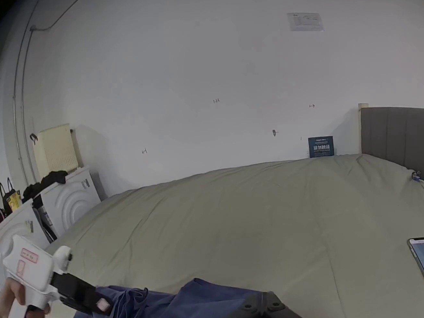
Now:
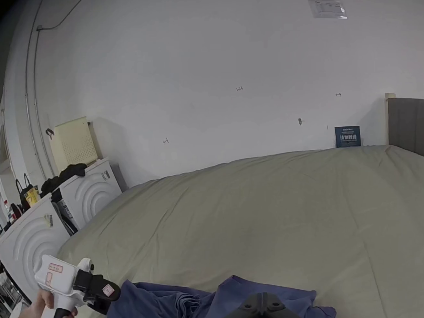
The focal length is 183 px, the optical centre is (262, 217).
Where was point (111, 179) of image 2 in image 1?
[91, 188]
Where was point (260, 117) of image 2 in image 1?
[235, 129]
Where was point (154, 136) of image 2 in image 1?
[133, 145]
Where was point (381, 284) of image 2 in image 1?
[341, 284]
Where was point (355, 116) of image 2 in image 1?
[329, 126]
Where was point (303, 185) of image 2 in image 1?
[271, 194]
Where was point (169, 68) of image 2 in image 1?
[150, 79]
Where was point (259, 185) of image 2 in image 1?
[230, 194]
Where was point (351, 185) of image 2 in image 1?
[319, 192]
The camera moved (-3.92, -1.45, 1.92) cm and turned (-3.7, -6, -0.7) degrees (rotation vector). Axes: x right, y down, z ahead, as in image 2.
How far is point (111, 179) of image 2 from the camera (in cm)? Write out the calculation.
Match in image 1: (91, 188)
Lens distortion: too large to triangulate
Depth ≈ 121.8 cm
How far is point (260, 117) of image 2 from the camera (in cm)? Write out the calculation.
Match in image 1: (235, 129)
Lens distortion: too large to triangulate
Depth ≈ 107.0 cm
